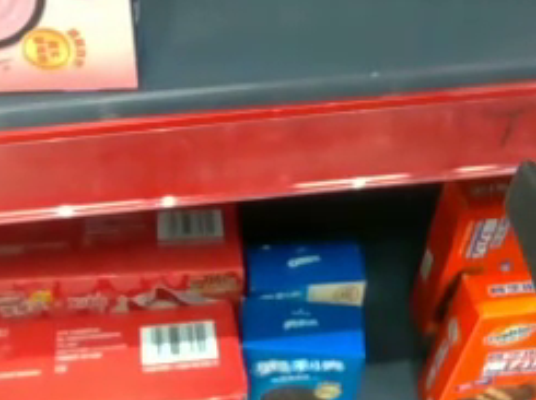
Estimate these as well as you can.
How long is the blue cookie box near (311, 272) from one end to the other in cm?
9.8 cm
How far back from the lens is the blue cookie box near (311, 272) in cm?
60.9 cm
